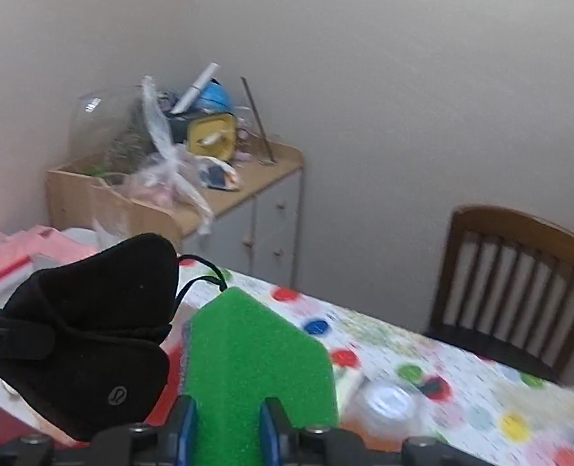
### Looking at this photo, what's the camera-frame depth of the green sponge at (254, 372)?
Around 6.4 inches.

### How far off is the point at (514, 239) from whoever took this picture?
43.3 inches, roughly.

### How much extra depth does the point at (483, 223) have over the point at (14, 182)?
It's 12.1 inches farther away.

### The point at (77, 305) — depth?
Depth: 8.9 inches.

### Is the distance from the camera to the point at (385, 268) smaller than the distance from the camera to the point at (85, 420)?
no

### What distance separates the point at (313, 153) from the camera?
I'd say 50.7 inches.

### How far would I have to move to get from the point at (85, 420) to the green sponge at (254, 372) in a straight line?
I'd say 5.2 inches.

